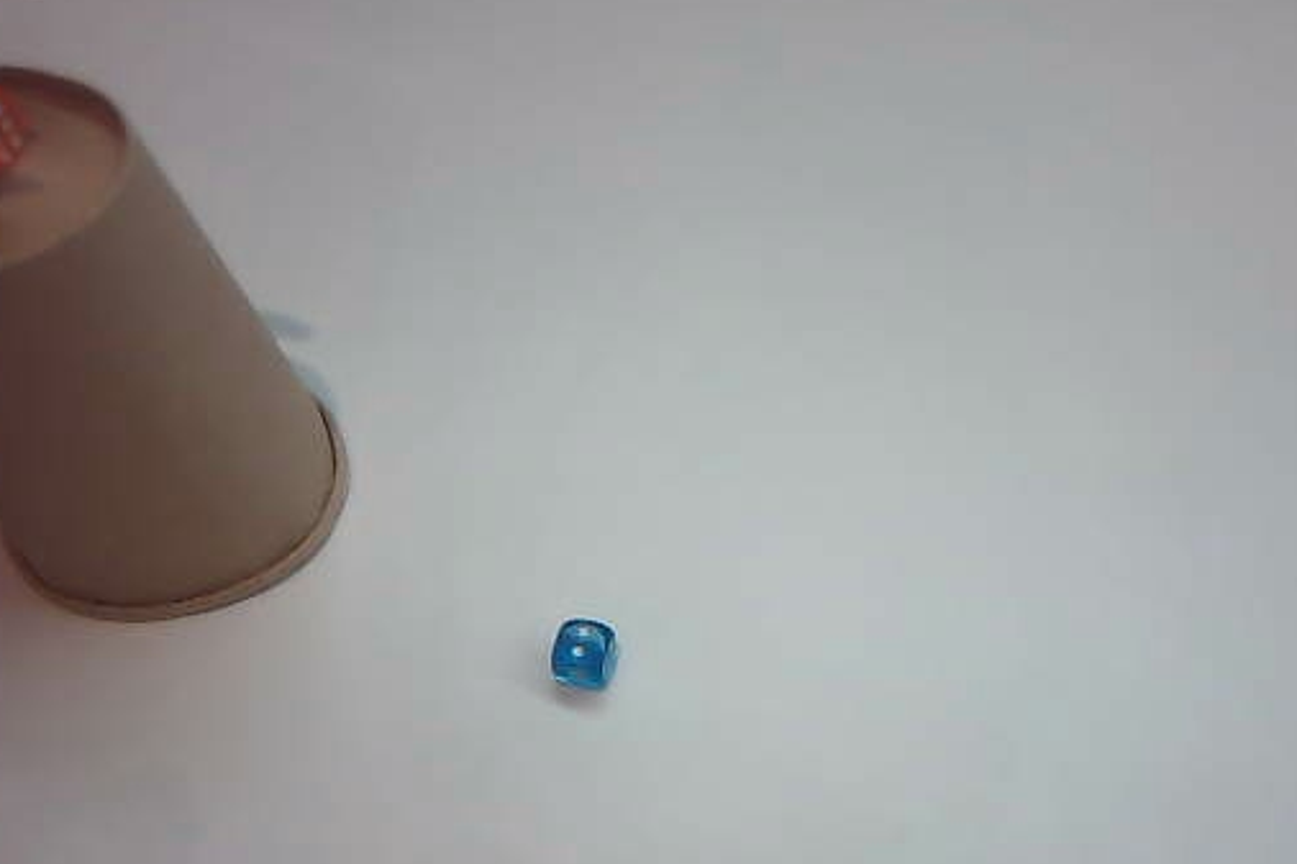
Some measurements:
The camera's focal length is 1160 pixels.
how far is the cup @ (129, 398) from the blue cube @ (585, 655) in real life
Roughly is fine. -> About 98 millimetres, straight-line.
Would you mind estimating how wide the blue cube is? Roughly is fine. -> Just about 14 millimetres.
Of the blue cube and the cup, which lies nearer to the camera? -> The nearer one is the cup.
